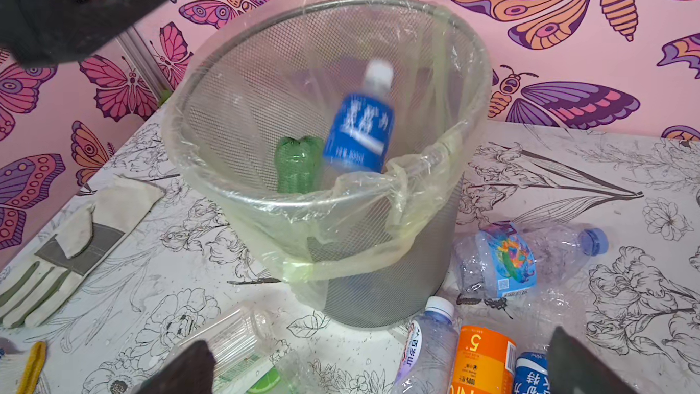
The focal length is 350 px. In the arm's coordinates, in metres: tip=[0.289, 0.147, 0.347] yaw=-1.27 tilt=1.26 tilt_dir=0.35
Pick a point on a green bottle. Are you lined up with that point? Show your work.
Green bottle: at (295, 154)
Where the gripper would land if it went straight down: below the picture
Error right in the picture ≈ -0.123 m
Error up in the picture ≈ 0.254 m
Picture right, in the arm's axes = (cos(yaw), sin(yaw)) = (cos(-1.27), sin(-1.27)) = (0.296, -0.955)
Picture up, in the arm's axes = (-sin(yaw), cos(yaw)) = (0.955, 0.296)
Move = error right * picture right + error up * picture up = -0.123 * (0.296, -0.955) + 0.254 * (0.955, 0.296) = (0.206, 0.193) m
Target = tip + move = (0.289, 0.147) + (0.206, 0.193) = (0.495, 0.340) m
Length of the move = sqrt(0.206^2 + 0.193^2) = 0.282 m
Lined up (within 0.02 m)? 0.282 >= 0.02, so no
